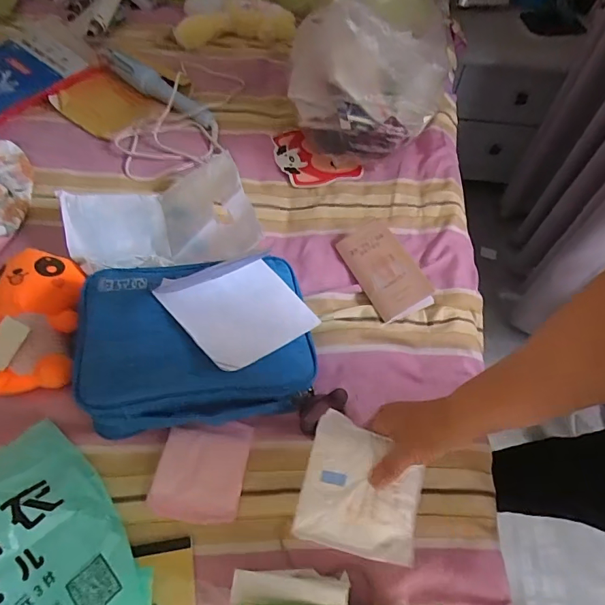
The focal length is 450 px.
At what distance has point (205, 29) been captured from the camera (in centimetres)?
104.8

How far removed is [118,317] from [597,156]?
104.9 centimetres

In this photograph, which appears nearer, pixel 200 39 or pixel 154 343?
pixel 154 343

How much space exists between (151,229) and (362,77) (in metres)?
0.460

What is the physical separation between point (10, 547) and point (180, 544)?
16.7 cm

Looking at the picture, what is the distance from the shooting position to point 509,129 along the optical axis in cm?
129.8

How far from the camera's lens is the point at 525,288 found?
1.304 meters

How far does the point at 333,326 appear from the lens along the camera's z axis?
657mm

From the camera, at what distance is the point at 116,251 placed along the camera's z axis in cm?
70.0

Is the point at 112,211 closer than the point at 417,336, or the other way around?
the point at 417,336

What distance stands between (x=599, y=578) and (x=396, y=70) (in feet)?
3.728

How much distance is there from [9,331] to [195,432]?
0.878ft

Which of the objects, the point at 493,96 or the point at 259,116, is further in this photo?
the point at 493,96

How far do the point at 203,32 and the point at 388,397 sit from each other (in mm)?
970

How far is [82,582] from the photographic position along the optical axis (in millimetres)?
441

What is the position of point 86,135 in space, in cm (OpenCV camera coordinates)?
(-41.7, -32.1, 85.9)

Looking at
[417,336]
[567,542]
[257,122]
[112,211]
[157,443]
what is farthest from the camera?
[567,542]

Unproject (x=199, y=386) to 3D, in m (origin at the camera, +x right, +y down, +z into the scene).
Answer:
(-0.112, 0.091, 0.484)

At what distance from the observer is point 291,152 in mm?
852

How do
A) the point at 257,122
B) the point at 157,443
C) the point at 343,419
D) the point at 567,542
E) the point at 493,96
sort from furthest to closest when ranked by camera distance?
the point at 493,96, the point at 567,542, the point at 257,122, the point at 157,443, the point at 343,419

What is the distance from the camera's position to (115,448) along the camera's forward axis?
545 mm

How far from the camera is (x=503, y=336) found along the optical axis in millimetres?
1253

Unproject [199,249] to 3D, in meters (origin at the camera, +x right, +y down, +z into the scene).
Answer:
(-0.160, -0.083, 0.692)
